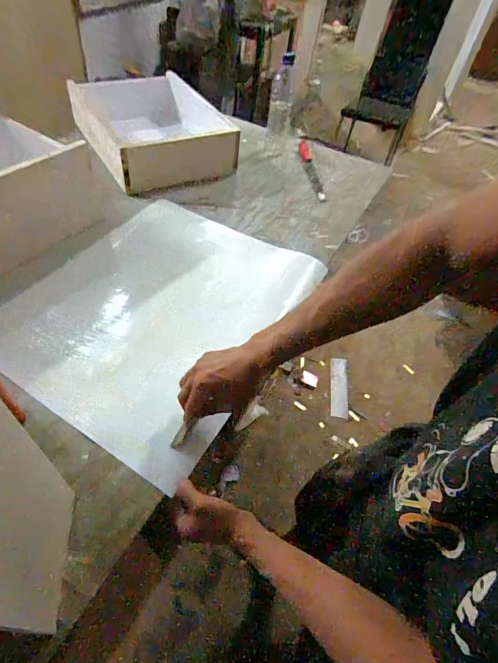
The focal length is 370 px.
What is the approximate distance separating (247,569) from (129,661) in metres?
0.15

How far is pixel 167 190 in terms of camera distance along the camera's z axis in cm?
104.7

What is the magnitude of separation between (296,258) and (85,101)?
0.80 m

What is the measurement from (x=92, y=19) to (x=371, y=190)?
6.750 ft

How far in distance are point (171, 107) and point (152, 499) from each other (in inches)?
49.72

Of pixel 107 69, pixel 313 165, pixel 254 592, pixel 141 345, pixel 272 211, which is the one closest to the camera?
pixel 254 592

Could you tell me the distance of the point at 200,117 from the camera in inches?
52.33

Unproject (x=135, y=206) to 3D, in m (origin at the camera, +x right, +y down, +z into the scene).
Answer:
(-0.286, -0.295, 0.984)

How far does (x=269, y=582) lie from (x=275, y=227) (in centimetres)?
81.9

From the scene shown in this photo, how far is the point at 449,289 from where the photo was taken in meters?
0.39

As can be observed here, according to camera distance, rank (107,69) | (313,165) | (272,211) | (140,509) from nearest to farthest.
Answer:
(140,509) → (272,211) → (313,165) → (107,69)

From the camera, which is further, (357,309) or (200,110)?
(200,110)

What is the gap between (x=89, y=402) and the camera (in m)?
0.57

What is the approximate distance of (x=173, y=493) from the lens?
0.47 m

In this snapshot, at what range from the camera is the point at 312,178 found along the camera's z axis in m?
1.18

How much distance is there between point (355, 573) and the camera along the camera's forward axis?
376 millimetres

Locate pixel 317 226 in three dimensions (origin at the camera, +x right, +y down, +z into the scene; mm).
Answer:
(165, -245, 1013)

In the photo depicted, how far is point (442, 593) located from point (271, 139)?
1279 millimetres

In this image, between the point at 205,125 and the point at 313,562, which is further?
the point at 205,125

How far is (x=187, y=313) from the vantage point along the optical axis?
2.468 ft

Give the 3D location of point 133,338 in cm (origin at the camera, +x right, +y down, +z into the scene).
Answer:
(-21.8, 1.9, 69.0)

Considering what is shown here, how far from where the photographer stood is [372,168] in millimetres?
1232

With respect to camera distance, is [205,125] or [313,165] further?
[205,125]
